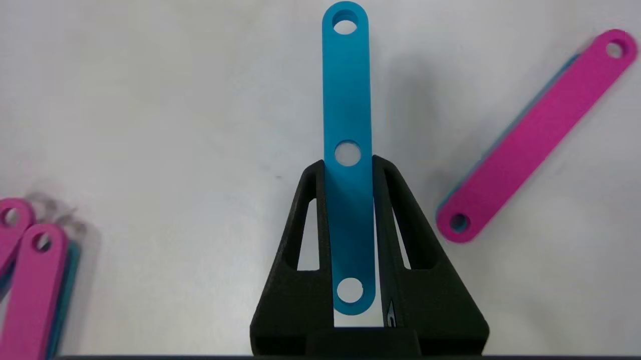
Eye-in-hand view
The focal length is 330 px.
Which has the lower depth value, the blue bar at (x=347, y=99) or the spot at (x=199, y=175)?
Answer:
The blue bar at (x=347, y=99)
Not the pixel distance, the real one: how far is the spot at (x=492, y=161) from the blue bar at (x=347, y=99)?
Answer:
7.4 centimeters
At what distance from the camera does the loose pink bar at (x=536, y=135) appear?
Answer:
15.0 centimeters
ok so the spot at (x=222, y=109) and the spot at (x=359, y=148), which one is further away from the camera in this shot
Answer:
The spot at (x=222, y=109)
I need to know which is nearer the camera, the spot at (x=361, y=94) or the spot at (x=257, y=339).
Answer:
The spot at (x=257, y=339)
What is the Euclidean distance between the loose pink bar at (x=536, y=135) and the spot at (x=359, y=148)?
Answer:
8.7 centimeters
For this image, is the spot at (x=492, y=161) less than 31 centimeters away from the camera?
Answer:
Yes
